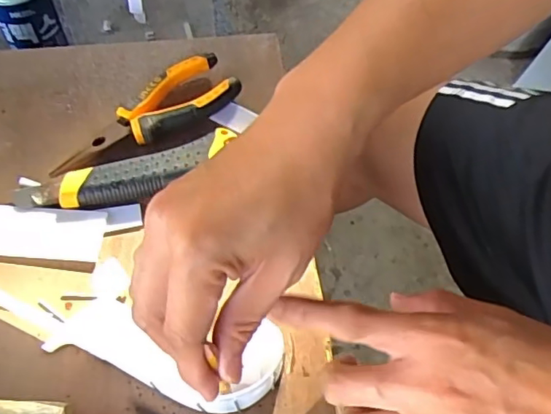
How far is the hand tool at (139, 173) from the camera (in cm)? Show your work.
Opposite edges: (15, 202), (236, 137)
True span across the view ≈ 17.0 cm
Span in pixels = √((236 − 15)² + (202 − 137)²) = 230 px
Focal length ≈ 560 px
Depth = focal length × true span ÷ span in pixels = 560 × 17.0 ÷ 230 = 41.4 cm
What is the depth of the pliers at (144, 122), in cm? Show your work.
Opposite edges: (52, 177), (210, 52)
True span across the view ≈ 15.8 cm
Span in pixels = √((210 − 52)² + (177 − 52)²) = 201 px
Depth = focal length × true span ÷ span in pixels = 560 × 15.8 ÷ 201 = 44.0 cm
